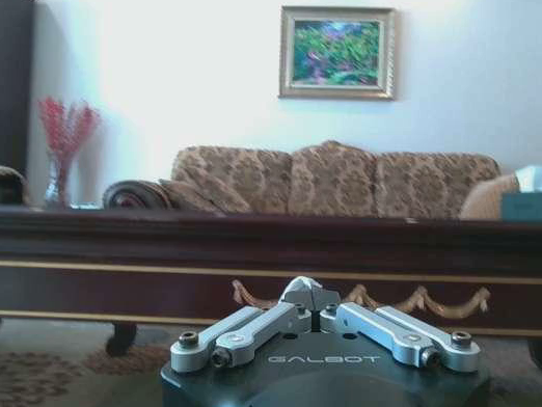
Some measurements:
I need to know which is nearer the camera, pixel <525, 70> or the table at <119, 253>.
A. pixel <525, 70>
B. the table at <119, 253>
B
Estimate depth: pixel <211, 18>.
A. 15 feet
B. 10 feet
B
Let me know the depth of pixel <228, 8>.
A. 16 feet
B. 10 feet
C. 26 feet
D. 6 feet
B
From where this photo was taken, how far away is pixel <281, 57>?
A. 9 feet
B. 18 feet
A
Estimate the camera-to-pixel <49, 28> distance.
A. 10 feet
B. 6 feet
A
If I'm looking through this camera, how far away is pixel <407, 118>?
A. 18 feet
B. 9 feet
B
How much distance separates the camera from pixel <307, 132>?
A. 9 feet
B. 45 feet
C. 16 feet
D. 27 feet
A
